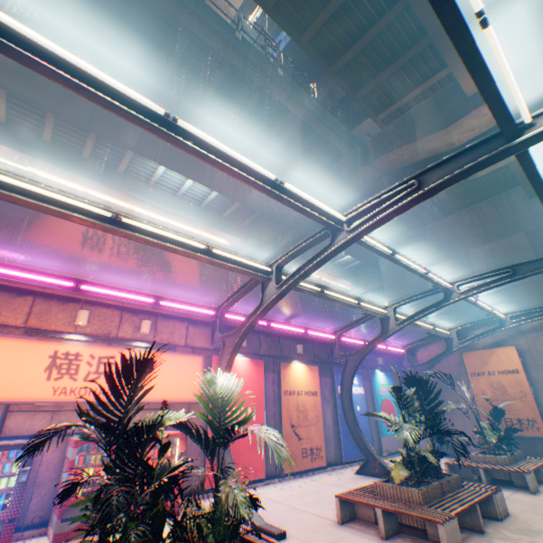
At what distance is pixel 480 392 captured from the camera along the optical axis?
1655 cm

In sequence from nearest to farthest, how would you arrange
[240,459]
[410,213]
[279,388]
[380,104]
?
[240,459] → [279,388] → [380,104] → [410,213]

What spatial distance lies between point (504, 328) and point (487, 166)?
47.5 ft

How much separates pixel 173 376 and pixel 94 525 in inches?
282

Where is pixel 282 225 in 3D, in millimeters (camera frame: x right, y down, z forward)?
(685, -3025, 19060)

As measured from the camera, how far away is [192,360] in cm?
1055

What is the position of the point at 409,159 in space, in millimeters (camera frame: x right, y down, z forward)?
(6708, -5449, 14261)

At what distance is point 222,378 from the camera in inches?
226

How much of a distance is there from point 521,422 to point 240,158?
19070 millimetres

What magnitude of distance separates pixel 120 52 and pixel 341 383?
17.1 meters

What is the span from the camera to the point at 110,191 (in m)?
16.1

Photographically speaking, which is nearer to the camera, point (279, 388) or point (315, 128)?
point (279, 388)

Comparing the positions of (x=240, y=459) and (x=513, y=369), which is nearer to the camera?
(x=240, y=459)

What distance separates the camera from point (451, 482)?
26.0ft

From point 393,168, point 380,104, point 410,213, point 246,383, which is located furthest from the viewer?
point 410,213

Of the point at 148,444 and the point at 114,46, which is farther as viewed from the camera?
the point at 114,46

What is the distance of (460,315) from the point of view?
19054mm

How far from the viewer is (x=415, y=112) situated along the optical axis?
44.1 ft

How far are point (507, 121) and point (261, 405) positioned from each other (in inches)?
456

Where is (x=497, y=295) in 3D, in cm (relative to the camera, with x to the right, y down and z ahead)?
(1365, 149, 1786)

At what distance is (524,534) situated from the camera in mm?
6703

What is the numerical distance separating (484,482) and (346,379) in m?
5.90

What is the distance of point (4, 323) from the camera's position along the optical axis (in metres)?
7.67
